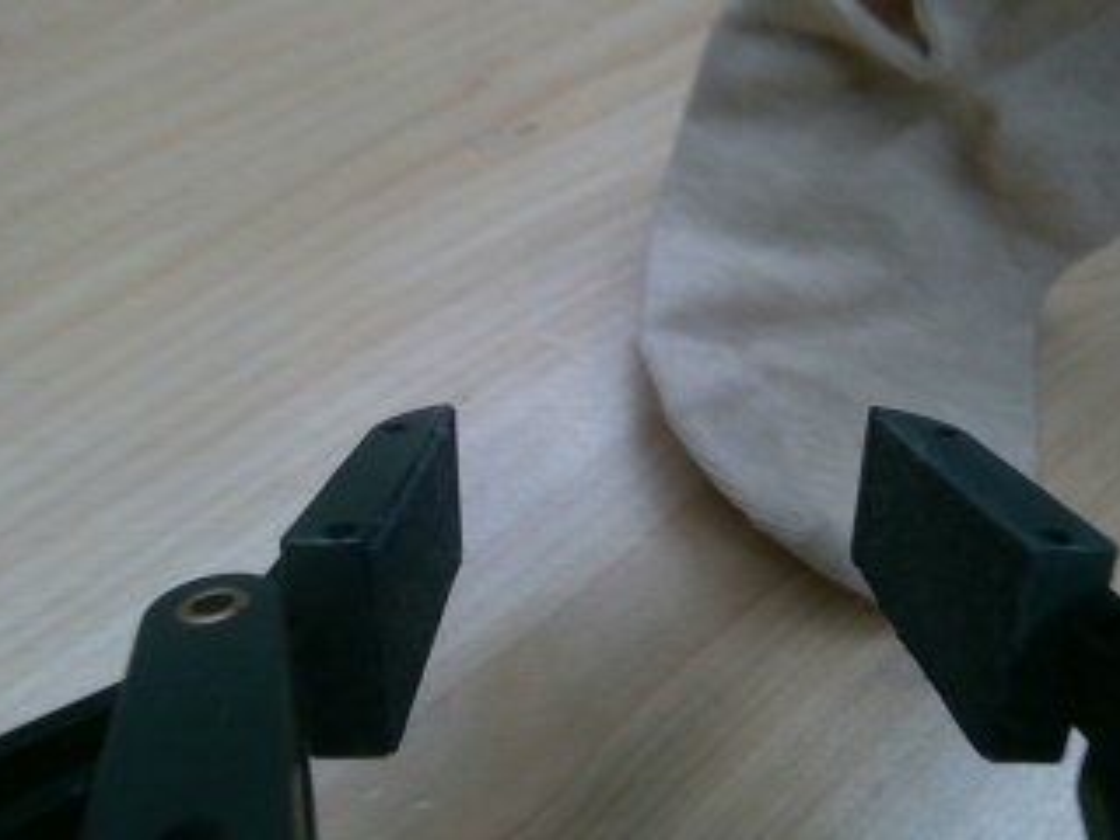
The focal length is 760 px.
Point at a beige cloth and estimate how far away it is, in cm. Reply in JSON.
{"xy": [841, 215], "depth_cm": 14.9}
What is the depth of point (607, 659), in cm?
12.4
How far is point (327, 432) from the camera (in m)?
0.144
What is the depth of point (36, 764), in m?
0.061
